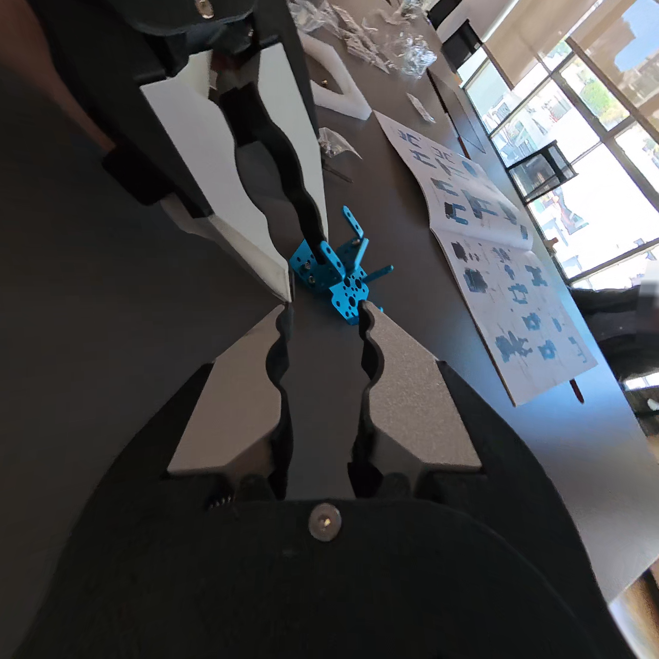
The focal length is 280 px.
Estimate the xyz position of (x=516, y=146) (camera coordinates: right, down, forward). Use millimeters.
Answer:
(2468, -2423, 3651)

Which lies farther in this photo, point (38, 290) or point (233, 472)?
point (38, 290)

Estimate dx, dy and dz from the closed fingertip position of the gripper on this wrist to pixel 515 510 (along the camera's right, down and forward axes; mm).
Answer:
(39, 49, -98)

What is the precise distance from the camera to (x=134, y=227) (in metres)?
0.147

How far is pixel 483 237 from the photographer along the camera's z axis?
1.298 feet

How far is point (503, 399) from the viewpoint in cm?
25.7

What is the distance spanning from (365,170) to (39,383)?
12.39 inches

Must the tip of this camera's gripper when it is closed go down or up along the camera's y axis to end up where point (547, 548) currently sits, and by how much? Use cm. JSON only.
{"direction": "down", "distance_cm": 5.3}

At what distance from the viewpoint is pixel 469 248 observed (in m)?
0.348

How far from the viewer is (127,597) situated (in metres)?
0.042

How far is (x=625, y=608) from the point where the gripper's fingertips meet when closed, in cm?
327.6

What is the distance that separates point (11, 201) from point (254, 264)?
0.109m

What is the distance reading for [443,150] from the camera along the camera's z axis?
0.470 metres

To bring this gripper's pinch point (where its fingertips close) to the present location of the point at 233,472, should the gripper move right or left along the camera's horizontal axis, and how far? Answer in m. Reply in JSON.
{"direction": "left", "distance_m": 0.020}

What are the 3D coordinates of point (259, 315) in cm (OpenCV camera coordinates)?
(-4.2, -0.8, 16.4)

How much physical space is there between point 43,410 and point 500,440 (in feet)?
0.497

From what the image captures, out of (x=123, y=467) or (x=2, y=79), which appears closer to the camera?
(x=123, y=467)

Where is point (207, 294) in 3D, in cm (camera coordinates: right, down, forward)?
(-6.7, -1.9, 15.3)

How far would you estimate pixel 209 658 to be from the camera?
37mm

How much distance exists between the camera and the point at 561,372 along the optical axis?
0.344 m

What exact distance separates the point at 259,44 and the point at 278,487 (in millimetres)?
193

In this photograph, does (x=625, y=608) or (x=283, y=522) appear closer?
(x=283, y=522)

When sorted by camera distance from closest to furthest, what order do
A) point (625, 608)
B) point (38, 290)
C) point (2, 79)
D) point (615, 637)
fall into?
point (615, 637), point (38, 290), point (2, 79), point (625, 608)

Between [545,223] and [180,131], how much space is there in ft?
14.006

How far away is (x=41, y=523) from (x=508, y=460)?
14.3cm

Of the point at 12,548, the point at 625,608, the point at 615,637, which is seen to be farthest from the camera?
the point at 625,608

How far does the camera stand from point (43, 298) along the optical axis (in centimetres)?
11.5
